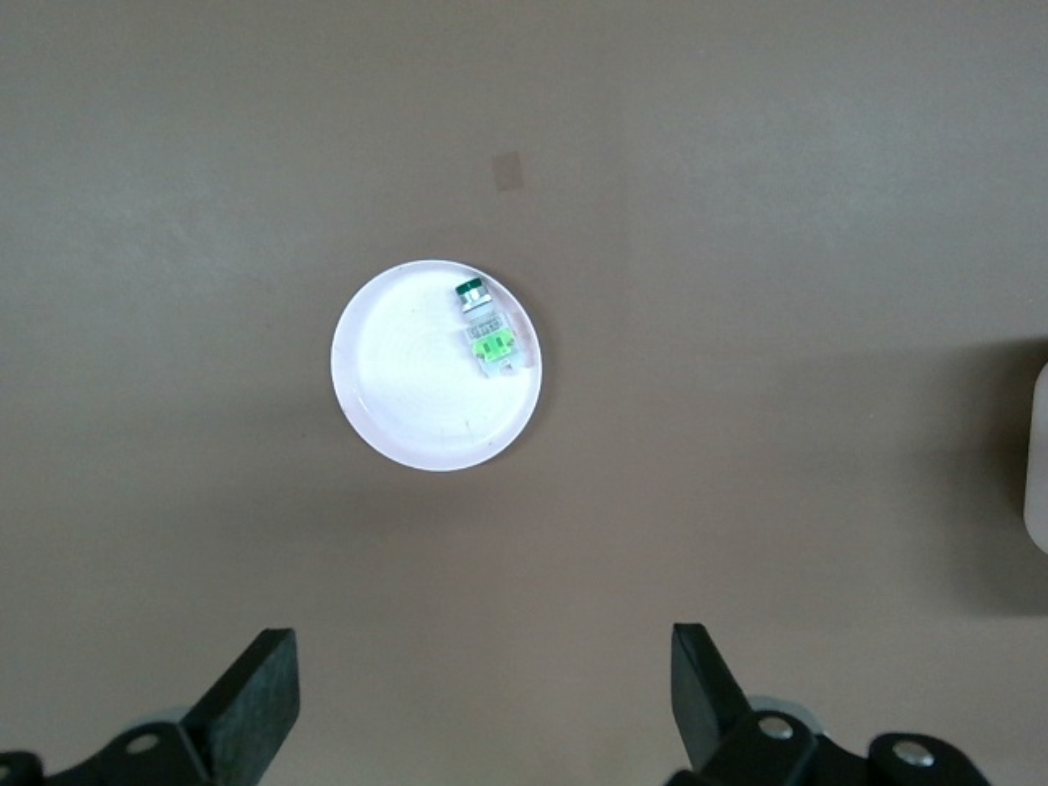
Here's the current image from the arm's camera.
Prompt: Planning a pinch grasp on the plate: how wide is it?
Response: The plate is roughly 7.3 inches across.

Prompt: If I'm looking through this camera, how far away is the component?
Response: In camera coordinates, the component has a depth of 20.9 inches.

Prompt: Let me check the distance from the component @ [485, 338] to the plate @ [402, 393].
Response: As the crow flies, the component to the plate is 3.9 inches.

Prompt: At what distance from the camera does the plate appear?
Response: From the viewpoint of this photo, the plate is 22.5 inches away.

